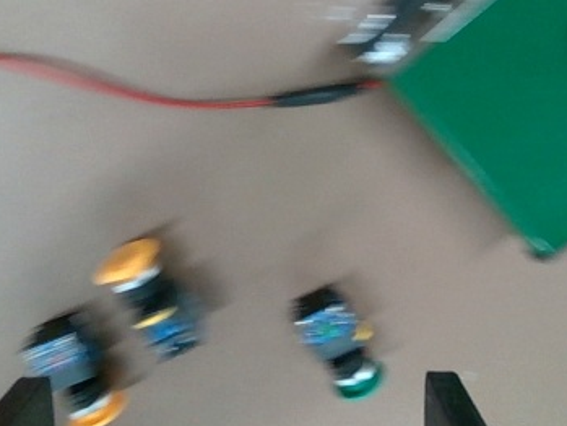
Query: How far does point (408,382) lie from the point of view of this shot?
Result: ~19.6 inches
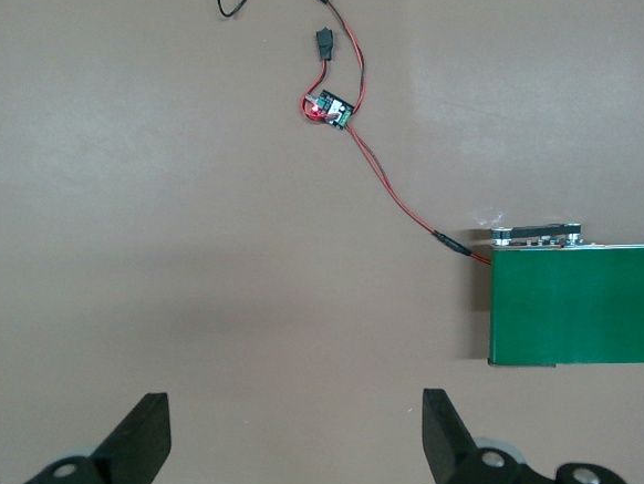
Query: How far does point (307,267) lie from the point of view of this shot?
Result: ~24.2 inches
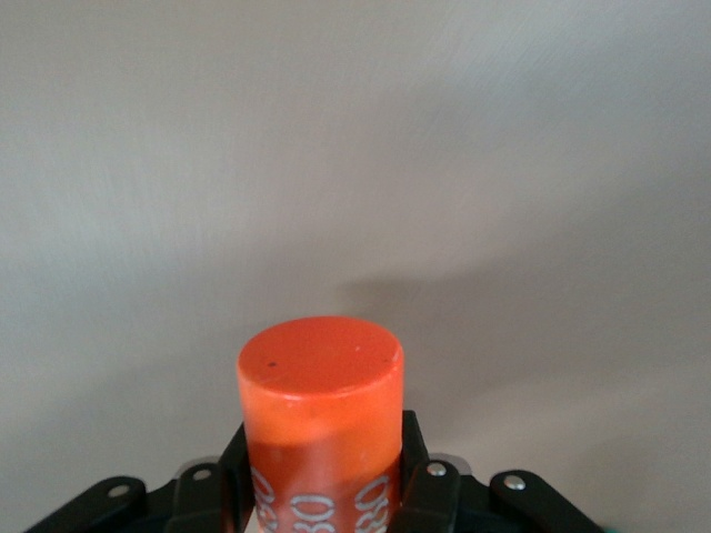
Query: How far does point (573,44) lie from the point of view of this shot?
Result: ~6.0 inches
